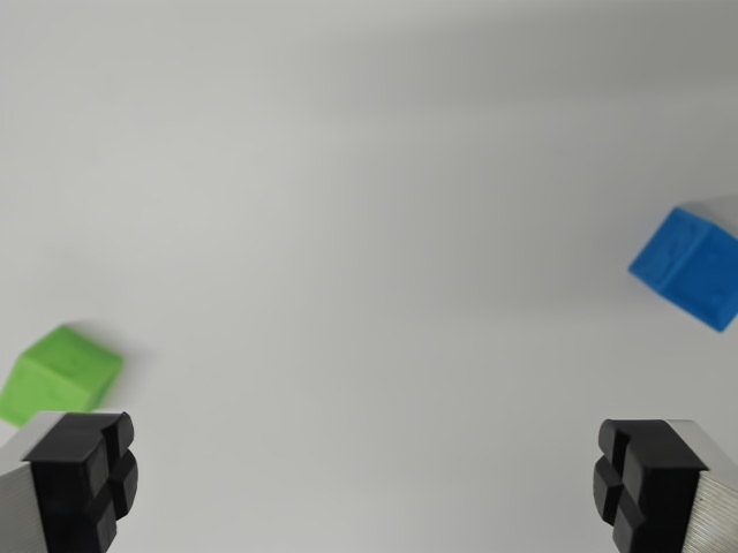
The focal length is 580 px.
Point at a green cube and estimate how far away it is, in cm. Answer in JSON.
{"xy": [58, 373], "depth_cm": 40.9}
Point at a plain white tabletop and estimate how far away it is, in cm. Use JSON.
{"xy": [369, 230], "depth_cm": 42.0}
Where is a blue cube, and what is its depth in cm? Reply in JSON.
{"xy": [690, 267], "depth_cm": 36.9}
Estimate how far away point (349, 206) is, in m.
0.415
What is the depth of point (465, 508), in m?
0.488
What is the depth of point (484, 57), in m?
0.384
